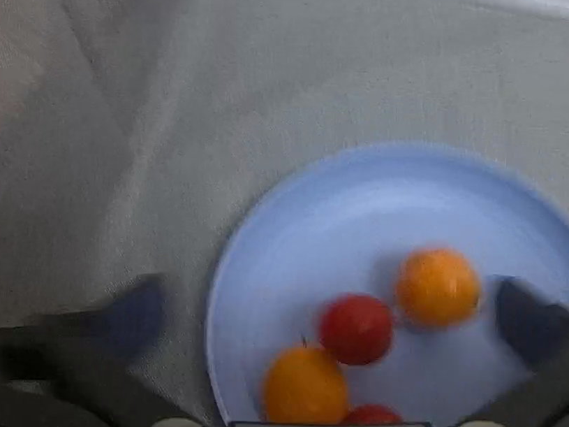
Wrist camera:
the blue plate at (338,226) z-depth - 10.1 in.
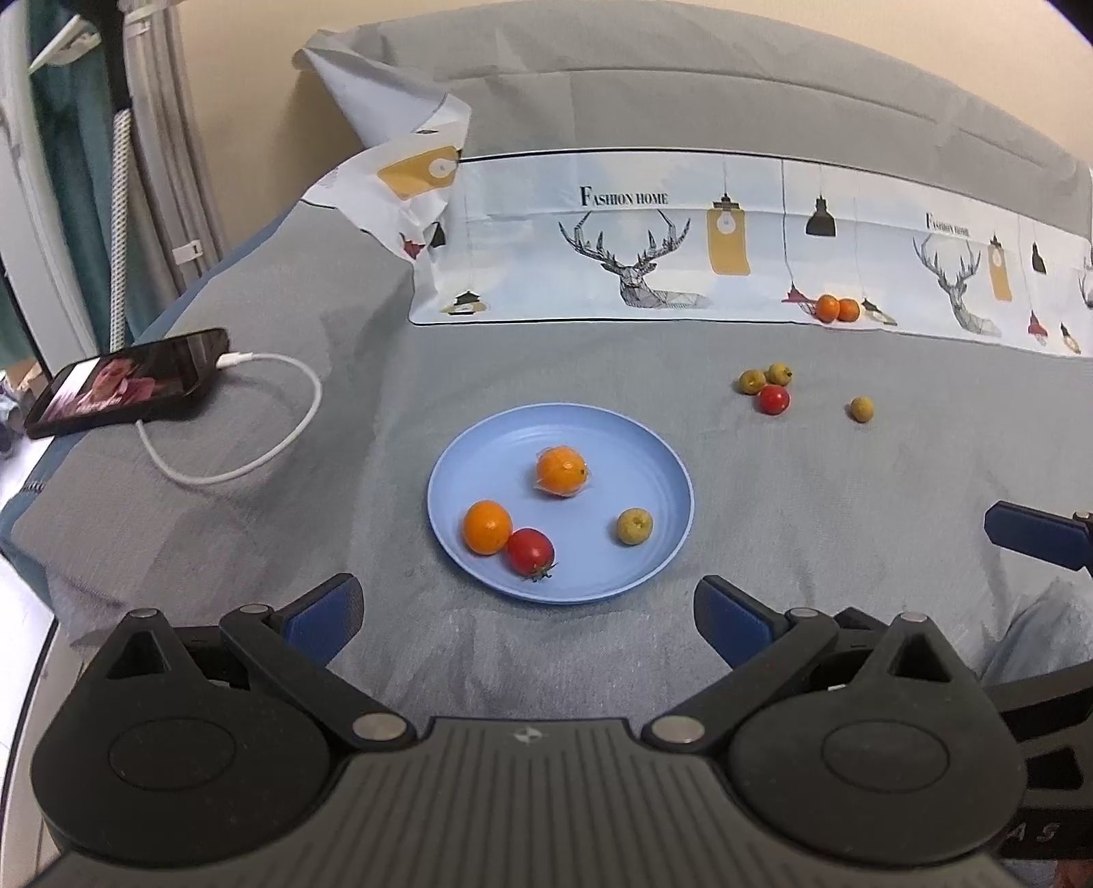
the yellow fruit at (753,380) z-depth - 19.1 in.
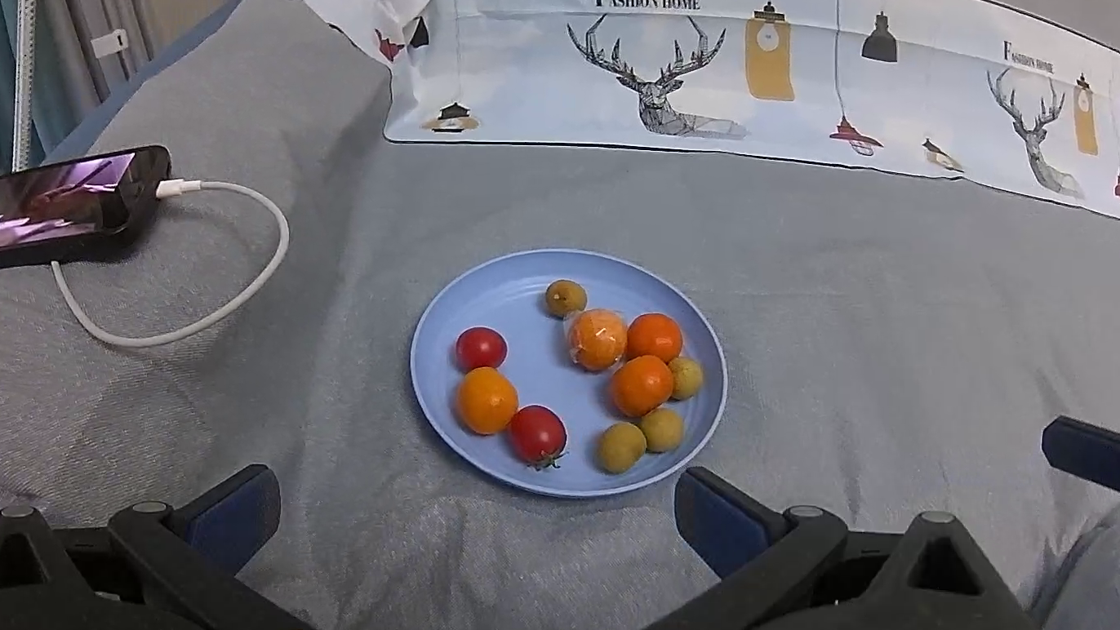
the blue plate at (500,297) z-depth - 16.6 in.
